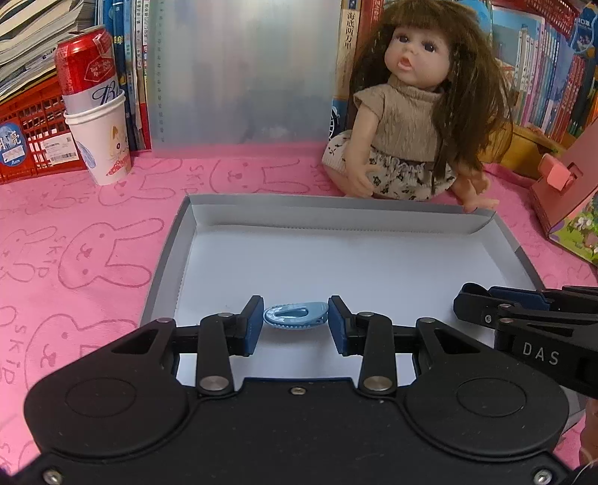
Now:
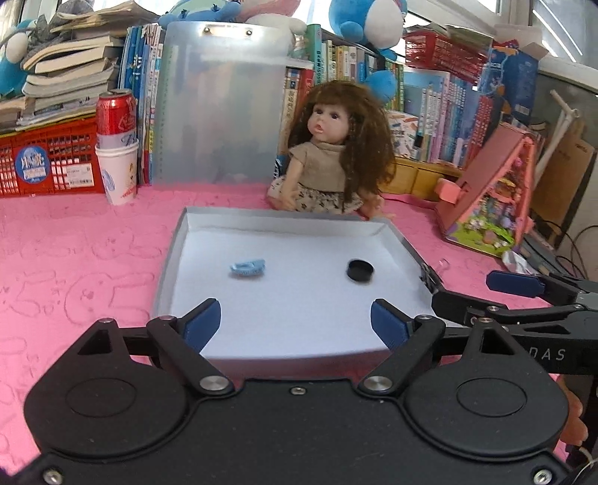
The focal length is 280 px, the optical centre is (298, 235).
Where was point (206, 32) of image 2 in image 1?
out of view
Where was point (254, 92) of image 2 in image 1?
[296, 11]
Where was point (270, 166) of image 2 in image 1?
[323, 118]
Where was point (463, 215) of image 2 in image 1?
[574, 211]
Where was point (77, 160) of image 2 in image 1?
[54, 131]
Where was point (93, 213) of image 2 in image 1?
[73, 202]
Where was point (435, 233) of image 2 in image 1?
[534, 226]
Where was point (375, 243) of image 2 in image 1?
[475, 245]
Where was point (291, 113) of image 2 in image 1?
[352, 44]
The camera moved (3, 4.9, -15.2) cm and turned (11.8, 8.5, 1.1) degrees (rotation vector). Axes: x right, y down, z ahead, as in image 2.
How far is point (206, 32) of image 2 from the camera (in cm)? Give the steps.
In image 1: out of view, so can't triangulate
Estimated depth ≈ 36.8 cm
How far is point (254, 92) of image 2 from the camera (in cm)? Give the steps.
In image 1: (296, 11)
Lens distortion: too large to triangulate
Estimated depth ≈ 44.0 cm
